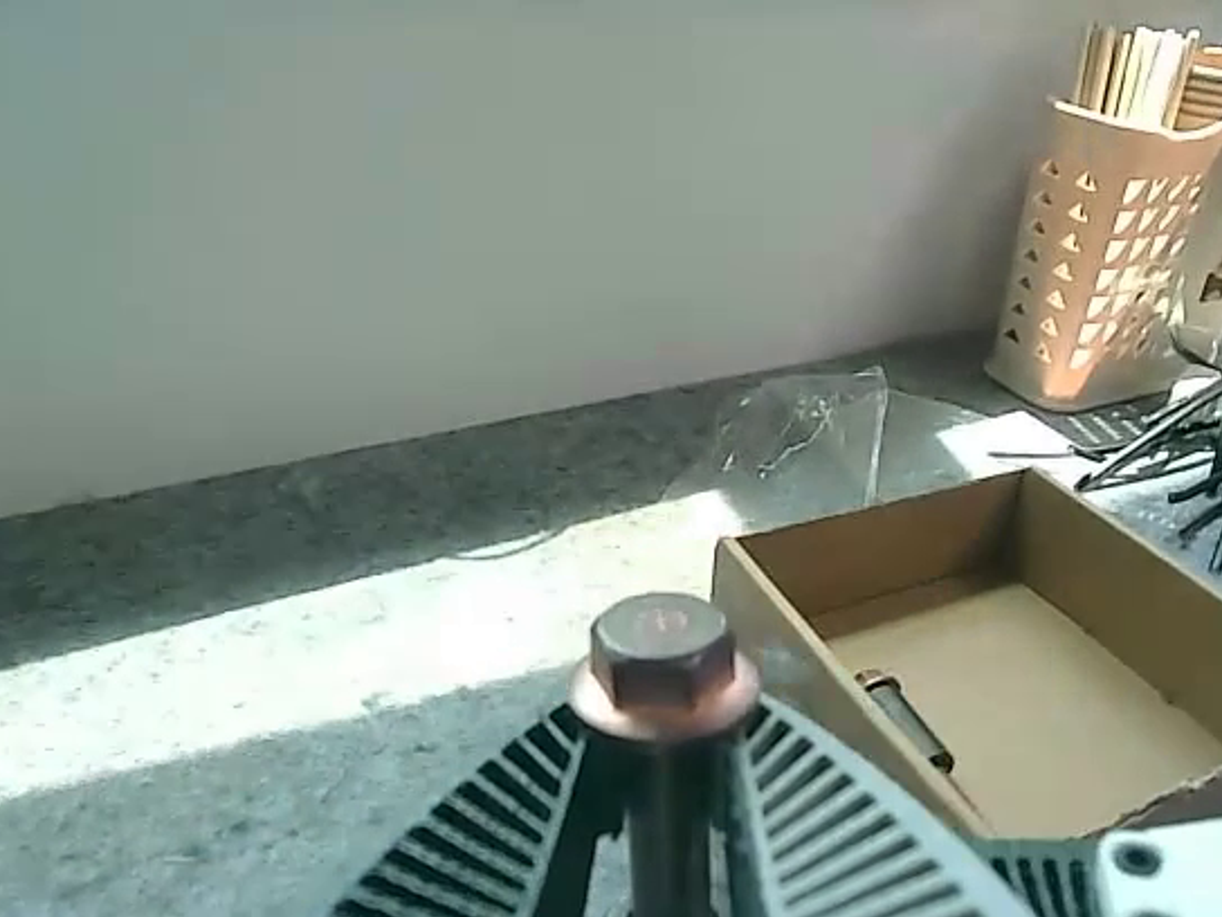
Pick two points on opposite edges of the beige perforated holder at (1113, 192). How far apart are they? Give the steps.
Actual span ≈ 15.5 cm
Opposite edges: (1072, 409), (1140, 129)
Span in pixels = √((1140 − 1072)² + (409 − 129)²) = 288 px
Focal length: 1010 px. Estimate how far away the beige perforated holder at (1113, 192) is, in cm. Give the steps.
Depth = focal length × actual span / span in pixels = 1010 × 15.5 / 288 = 54.4 cm
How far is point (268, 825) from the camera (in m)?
0.308
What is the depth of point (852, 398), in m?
0.513
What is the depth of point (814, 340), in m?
0.621
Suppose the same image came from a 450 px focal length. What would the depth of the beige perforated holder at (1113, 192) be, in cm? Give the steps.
Depth = focal length × actual span / span in pixels = 450 × 15.5 / 288 = 24.2 cm
